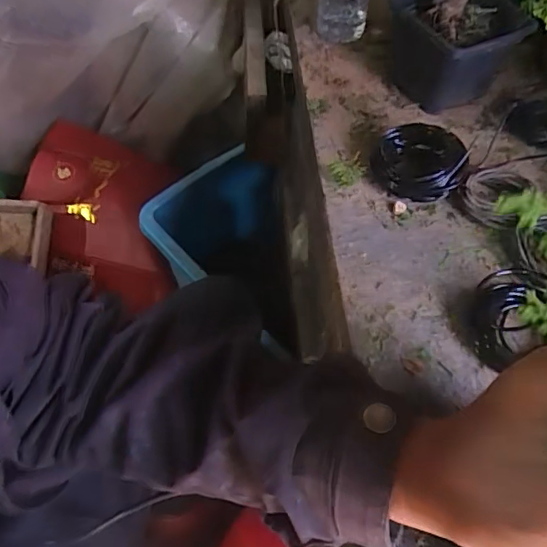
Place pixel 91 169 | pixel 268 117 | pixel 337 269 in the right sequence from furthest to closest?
pixel 91 169 > pixel 268 117 > pixel 337 269

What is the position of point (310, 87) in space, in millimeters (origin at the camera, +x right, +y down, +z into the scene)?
(42, -213, 620)

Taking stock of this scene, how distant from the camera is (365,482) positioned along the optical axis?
0.795 ft

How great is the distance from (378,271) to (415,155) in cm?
14.2

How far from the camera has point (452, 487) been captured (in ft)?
0.69

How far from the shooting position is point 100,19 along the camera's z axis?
0.86 metres

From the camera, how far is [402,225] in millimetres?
502

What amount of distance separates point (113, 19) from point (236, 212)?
1.211ft

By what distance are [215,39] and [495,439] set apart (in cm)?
83.6

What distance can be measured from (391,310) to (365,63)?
0.35 m

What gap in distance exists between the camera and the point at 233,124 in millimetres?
1027

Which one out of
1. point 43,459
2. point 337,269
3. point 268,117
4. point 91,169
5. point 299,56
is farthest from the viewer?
point 91,169

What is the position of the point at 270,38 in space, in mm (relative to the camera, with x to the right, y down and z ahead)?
(-5, -333, 767)

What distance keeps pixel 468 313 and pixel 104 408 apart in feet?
0.96

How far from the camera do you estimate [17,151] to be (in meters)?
1.08

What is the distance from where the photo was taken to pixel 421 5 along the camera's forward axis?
0.59m

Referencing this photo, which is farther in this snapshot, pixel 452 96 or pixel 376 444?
pixel 452 96

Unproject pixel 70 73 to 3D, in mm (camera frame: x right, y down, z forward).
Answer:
(-348, -342, 928)

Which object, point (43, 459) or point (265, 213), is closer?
point (43, 459)

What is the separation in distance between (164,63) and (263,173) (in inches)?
10.16

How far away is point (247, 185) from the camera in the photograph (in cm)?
96.7

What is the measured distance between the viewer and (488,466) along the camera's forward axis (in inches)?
7.84

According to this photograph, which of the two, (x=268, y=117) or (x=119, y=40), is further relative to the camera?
(x=119, y=40)
